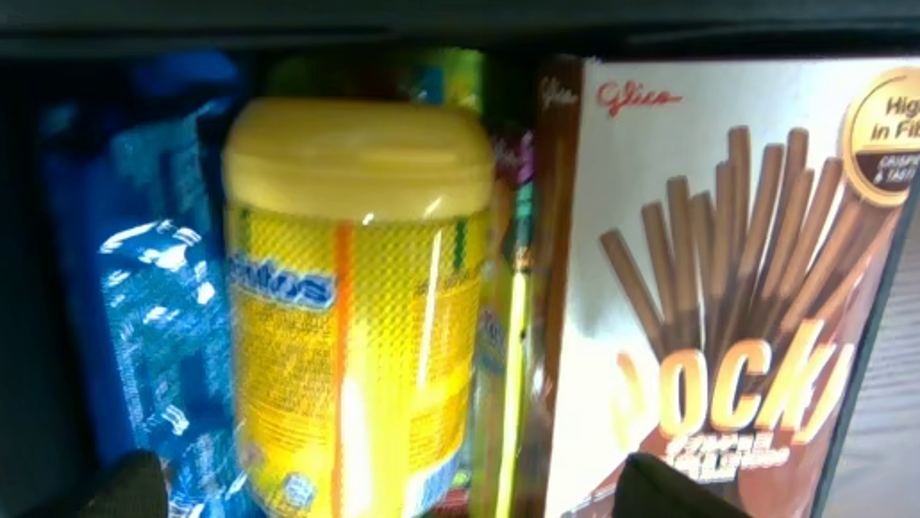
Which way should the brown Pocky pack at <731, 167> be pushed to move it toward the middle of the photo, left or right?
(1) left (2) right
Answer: 1
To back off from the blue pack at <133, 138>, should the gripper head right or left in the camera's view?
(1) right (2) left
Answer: 1
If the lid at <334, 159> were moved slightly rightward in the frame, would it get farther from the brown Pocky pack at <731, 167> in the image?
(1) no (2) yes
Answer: 1
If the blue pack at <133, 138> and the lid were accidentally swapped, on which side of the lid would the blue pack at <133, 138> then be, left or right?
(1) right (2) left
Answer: 1
